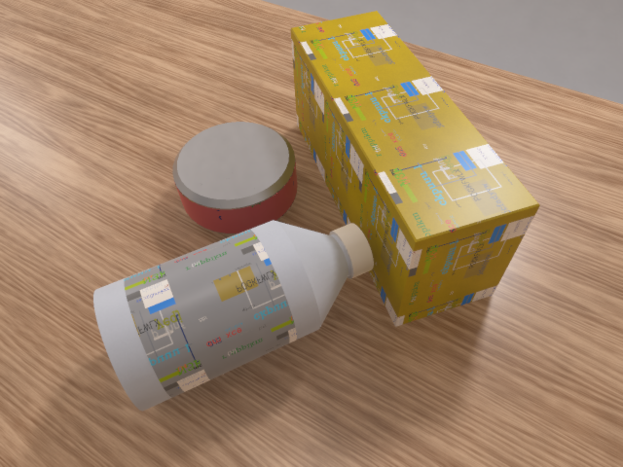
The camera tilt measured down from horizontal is 52 degrees.
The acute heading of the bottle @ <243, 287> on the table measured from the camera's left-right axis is 26 degrees.
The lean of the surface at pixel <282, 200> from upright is 0 degrees.
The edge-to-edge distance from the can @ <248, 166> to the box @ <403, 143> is 0.8 inches.
